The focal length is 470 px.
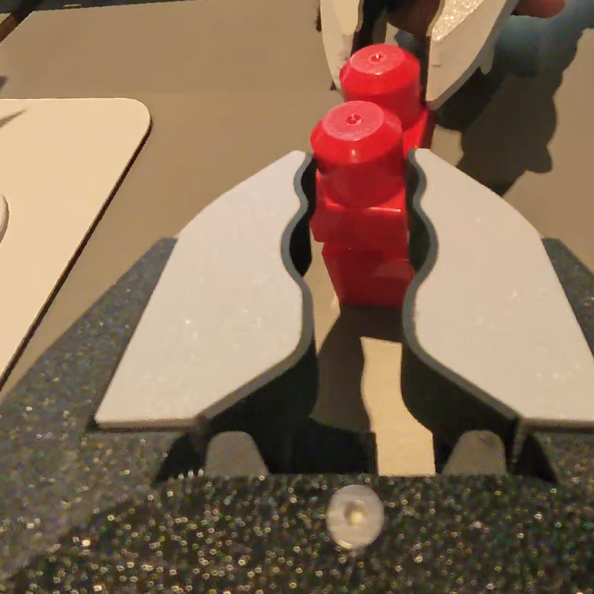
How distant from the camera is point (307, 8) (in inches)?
11.73

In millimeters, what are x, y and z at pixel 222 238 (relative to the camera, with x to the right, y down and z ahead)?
(-15, -14, 102)

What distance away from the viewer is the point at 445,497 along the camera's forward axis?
5.5 centimetres

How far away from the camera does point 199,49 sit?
303 mm

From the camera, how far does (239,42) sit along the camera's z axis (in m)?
0.297

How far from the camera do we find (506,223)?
0.097m

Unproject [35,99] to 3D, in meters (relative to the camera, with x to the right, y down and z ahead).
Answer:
(-0.166, -0.132, 0.307)

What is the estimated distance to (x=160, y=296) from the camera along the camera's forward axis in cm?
9.0

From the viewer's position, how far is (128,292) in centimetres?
9.2

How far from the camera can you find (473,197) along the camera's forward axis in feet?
0.336

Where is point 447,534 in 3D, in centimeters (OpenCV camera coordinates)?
(1.6, 2.3, 5.3)

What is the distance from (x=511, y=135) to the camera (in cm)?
20.9
